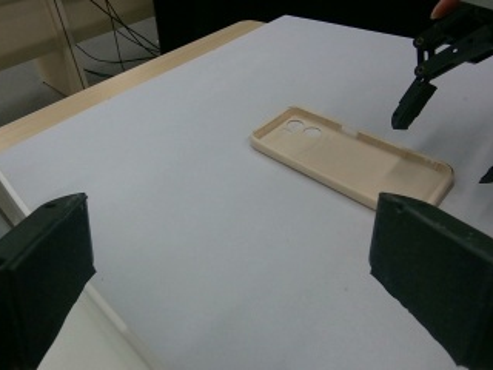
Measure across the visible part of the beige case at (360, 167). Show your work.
True size: about 17.3 cm
Edge pixels: (259, 129), (442, 198)
Size in pixels = sqrt((442 - 259)^2 + (198 - 129)^2) = 196 px
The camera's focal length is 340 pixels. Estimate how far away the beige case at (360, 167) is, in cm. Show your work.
Depth = focal length * true size / size in pixels = 340 * 17.3 / 196 = 30.0 cm
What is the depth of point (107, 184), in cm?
31.3
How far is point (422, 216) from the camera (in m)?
0.078
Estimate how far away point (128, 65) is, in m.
2.066
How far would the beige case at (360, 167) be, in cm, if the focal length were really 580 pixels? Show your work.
Depth = focal length * true size / size in pixels = 580 * 17.3 / 196 = 51.2 cm
